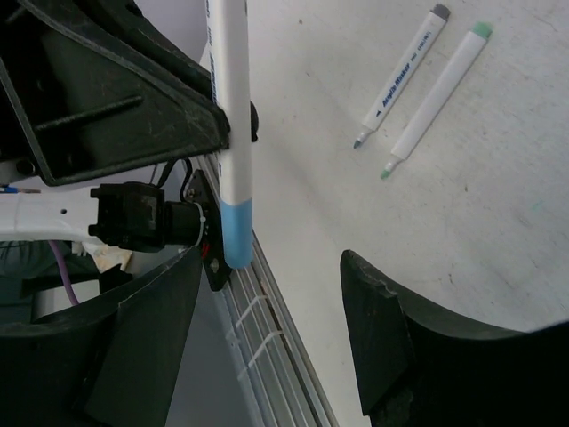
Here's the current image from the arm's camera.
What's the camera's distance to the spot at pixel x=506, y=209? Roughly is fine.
20 centimeters
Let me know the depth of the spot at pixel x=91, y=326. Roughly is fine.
7 centimeters
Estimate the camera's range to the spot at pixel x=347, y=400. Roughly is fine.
28 centimeters
